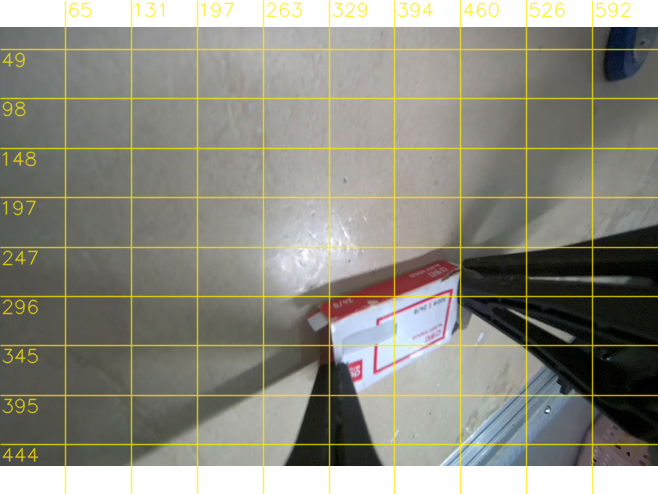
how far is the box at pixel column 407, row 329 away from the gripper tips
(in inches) 1.4 in
